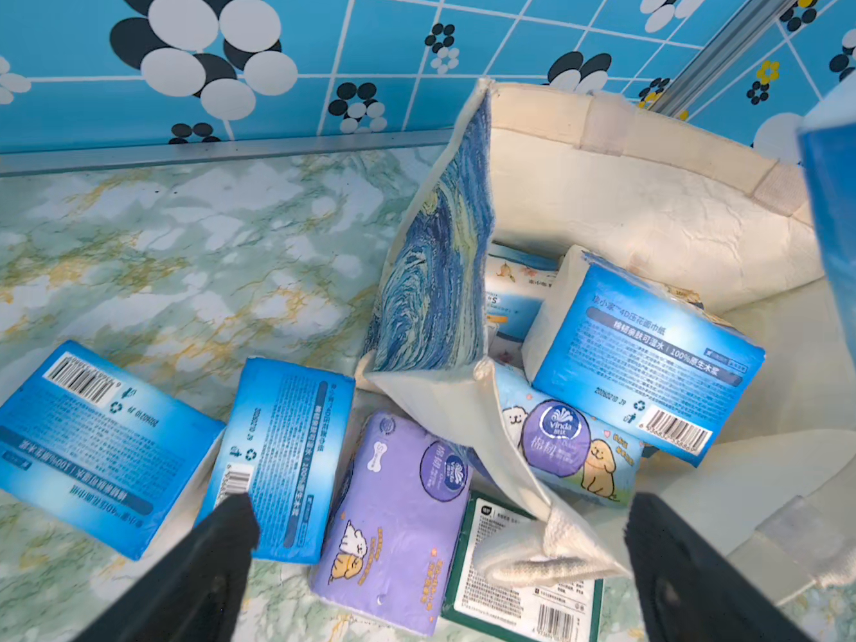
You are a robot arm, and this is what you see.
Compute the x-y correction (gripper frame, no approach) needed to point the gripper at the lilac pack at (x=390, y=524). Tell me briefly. Move 3.4 cm left and 23.6 cm down.
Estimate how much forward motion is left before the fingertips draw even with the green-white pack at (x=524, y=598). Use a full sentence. In the gripper's forward direction, the gap from the tips to the green-white pack at (x=524, y=598) measures 14.3 cm.
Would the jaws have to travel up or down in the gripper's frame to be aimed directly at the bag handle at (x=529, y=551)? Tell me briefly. Move down.
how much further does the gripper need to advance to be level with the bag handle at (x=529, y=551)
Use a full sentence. The axial distance from the jaws to the bag handle at (x=529, y=551) is 7.0 cm.
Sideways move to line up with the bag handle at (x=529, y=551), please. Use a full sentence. I need to move sideways to line up with the bag handle at (x=529, y=551), and the move is 4.8 cm right.
